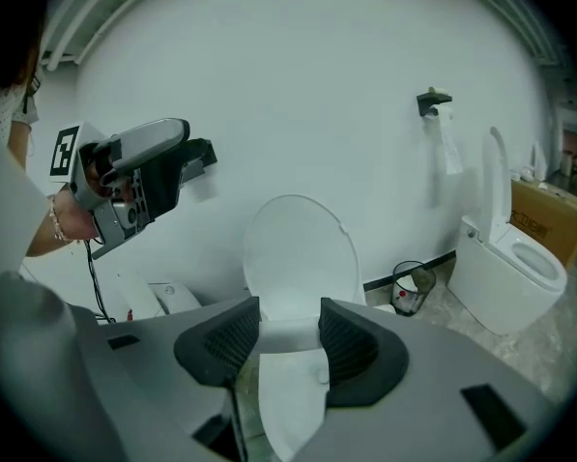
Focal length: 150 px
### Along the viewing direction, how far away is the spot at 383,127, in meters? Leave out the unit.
0.476

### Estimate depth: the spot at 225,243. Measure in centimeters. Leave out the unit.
72.9

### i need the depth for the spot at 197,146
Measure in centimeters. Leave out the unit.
14.0

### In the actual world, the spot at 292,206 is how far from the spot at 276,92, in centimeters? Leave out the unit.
48.3

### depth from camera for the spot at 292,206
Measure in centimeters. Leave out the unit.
37.3

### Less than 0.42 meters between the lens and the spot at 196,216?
No

